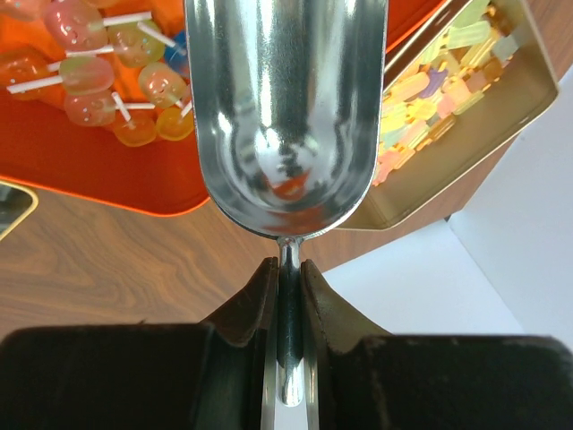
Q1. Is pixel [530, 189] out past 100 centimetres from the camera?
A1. No

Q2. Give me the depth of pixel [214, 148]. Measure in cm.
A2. About 10.5 centimetres.

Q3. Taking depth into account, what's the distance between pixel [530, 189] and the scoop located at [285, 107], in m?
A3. approx 0.501 metres

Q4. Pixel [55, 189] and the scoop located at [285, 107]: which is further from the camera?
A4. It would be pixel [55, 189].

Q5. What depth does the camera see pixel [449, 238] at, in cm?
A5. Its depth is about 69.8 centimetres.

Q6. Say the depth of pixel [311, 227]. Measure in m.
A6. Depth: 0.111 metres.

